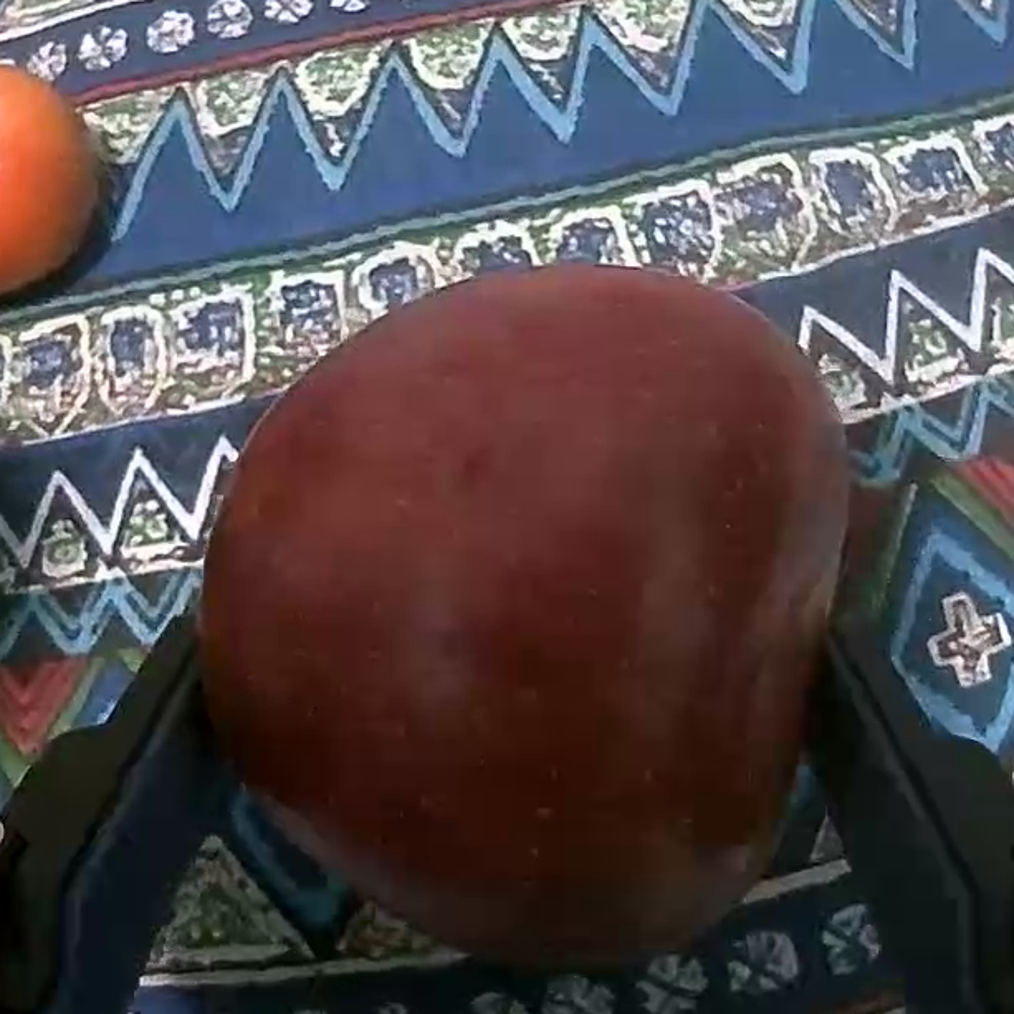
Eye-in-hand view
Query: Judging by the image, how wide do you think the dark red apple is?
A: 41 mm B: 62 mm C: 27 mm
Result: B
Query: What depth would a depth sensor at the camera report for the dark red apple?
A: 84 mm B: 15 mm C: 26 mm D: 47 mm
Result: A
